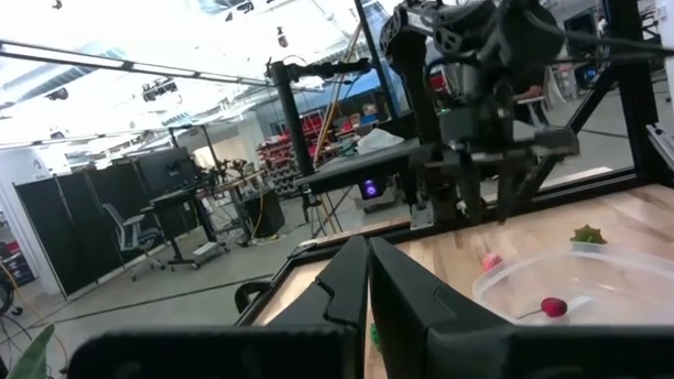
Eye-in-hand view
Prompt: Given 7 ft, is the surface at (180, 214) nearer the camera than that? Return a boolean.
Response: false

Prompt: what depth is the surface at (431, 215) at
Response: Roughly 2.6 ft.

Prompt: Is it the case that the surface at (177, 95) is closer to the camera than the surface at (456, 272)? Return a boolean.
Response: false

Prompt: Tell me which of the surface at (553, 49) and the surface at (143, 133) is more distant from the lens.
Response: The surface at (143, 133), it's more distant.

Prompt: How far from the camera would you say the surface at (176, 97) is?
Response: The camera is 16.8 ft from the surface at (176, 97).

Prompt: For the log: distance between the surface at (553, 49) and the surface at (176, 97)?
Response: About 18.1 ft.

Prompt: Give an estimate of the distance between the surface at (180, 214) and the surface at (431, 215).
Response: approx 14.5 ft

